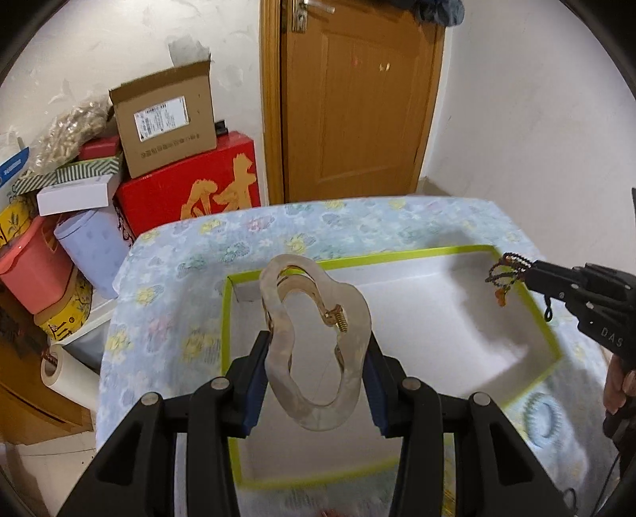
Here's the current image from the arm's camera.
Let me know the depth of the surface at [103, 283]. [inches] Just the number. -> 18.3
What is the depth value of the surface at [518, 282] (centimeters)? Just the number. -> 19.0
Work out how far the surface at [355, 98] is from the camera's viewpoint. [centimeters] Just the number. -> 74.5
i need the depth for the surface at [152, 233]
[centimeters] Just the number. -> 26.9
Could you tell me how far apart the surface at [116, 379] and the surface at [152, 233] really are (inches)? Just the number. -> 7.8
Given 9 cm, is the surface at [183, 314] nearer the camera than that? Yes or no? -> No
